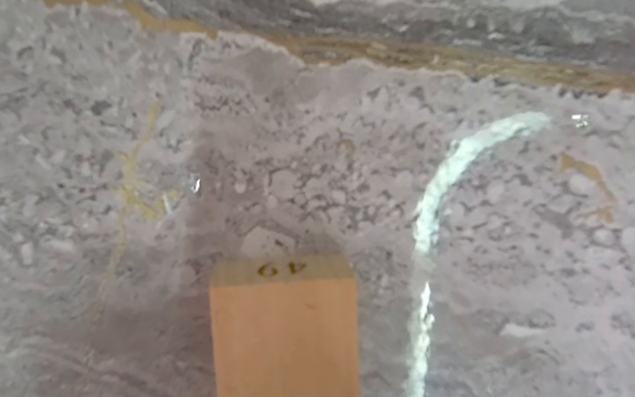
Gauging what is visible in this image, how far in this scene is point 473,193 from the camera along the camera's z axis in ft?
0.343

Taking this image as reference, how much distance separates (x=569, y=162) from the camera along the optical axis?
106mm

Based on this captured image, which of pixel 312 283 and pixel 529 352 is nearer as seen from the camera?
pixel 312 283

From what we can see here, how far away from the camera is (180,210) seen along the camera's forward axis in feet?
0.323

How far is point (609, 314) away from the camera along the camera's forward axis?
0.367ft

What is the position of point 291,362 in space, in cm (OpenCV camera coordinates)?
(-0.5, 2.6, 9.0)

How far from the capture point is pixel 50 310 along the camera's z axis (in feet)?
0.323

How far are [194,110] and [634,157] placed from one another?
0.083 m

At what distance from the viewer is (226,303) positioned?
0.088m

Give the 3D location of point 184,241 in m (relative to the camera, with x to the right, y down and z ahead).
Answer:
(-0.025, 0.007, 0.099)

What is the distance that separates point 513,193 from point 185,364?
0.070 metres

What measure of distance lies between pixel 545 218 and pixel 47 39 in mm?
97

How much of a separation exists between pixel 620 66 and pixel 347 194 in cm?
5.5

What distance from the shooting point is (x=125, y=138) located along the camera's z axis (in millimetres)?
95

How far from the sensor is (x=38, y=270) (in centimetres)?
9.7

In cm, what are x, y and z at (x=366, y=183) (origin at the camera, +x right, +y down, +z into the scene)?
(0.9, -0.3, 10.2)

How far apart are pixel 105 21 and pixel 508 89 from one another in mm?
73

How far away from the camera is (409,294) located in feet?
0.349
